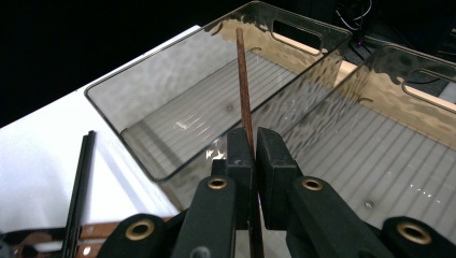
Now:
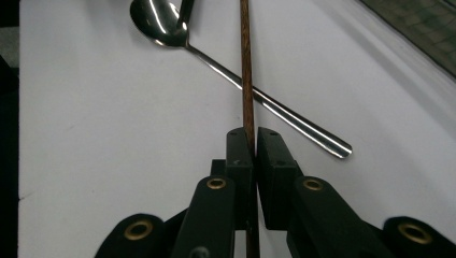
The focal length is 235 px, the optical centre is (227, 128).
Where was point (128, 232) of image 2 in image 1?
on the gripper
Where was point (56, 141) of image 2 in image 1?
out of view
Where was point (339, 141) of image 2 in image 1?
out of view
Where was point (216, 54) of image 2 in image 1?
out of view
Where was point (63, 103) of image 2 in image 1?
out of view
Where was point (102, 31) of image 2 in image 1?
out of view
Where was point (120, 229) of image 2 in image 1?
on the gripper
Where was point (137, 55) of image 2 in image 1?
out of view
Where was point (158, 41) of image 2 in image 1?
out of view
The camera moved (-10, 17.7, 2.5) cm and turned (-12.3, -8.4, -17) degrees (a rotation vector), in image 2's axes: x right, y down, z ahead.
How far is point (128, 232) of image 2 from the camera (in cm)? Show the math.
Same point in image 1: it moves with the camera, so can't triangulate
Depth by eye ≈ 5.3 cm
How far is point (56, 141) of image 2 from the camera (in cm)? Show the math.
Same point in image 1: out of view, so can't triangulate
Depth by eye ≈ 14.5 cm
